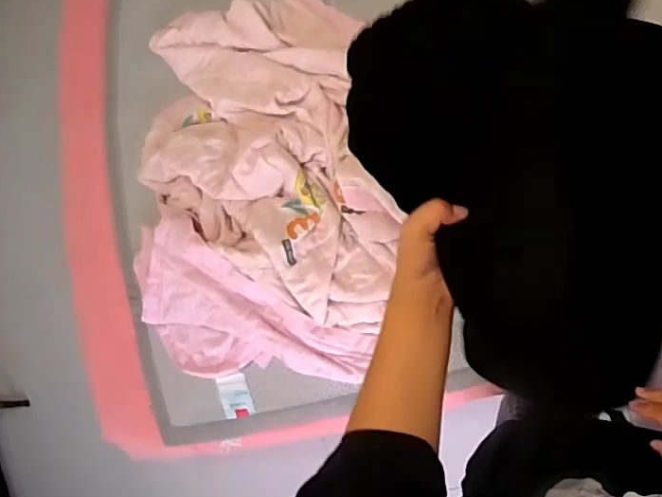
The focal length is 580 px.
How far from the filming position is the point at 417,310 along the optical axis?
0.463 m

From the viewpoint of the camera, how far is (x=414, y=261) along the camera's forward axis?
45.2 centimetres

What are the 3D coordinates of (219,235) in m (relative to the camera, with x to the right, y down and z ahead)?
(-0.212, -0.020, 1.080)

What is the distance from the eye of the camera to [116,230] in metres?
1.216

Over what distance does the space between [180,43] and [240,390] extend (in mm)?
688

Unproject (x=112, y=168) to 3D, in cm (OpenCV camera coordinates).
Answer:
(-50.7, -15.8, 124.7)

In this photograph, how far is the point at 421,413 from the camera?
17.88 inches

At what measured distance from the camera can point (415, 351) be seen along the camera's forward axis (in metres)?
0.460

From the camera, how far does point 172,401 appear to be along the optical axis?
1177 millimetres

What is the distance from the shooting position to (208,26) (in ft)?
3.651

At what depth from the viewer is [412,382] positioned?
0.457 m

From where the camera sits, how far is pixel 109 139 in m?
1.257

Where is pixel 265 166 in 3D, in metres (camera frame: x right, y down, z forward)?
(-0.119, -0.138, 1.013)
